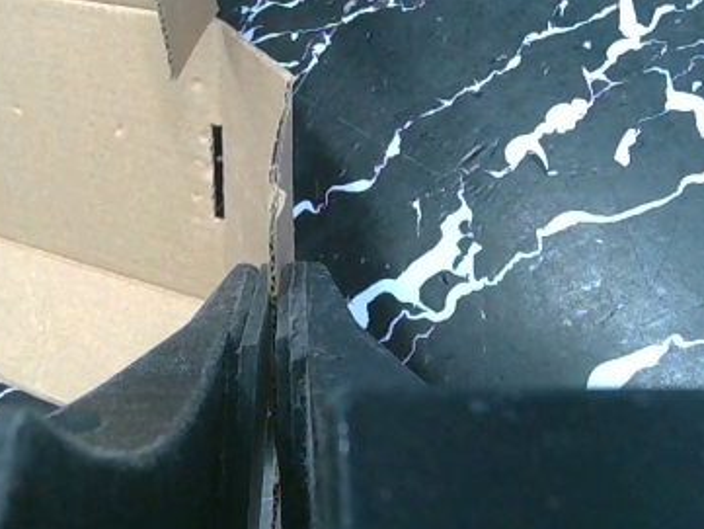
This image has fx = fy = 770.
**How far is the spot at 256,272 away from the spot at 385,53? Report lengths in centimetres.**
13.1 cm

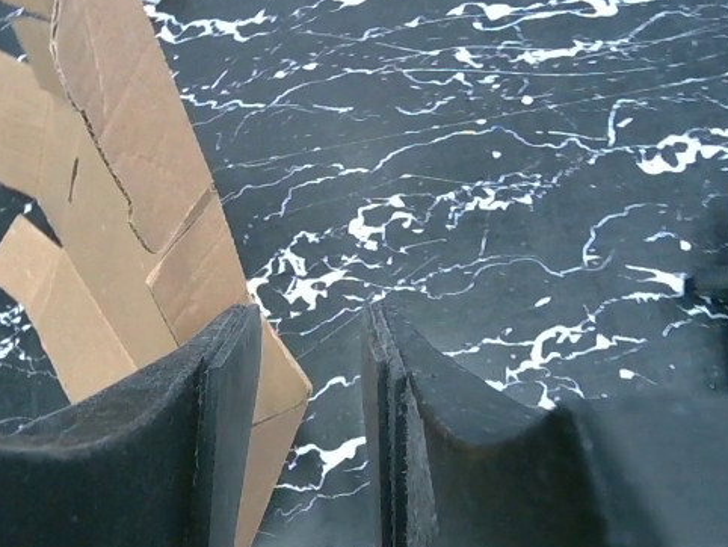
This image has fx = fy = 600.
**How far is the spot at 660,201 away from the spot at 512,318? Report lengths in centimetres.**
12.3 cm

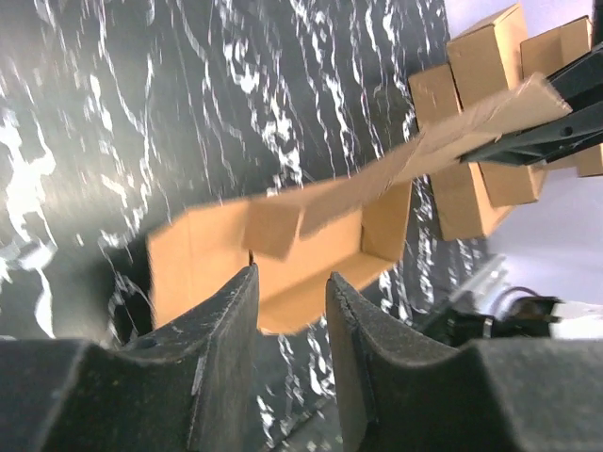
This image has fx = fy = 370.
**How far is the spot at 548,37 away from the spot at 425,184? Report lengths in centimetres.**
26.1 cm

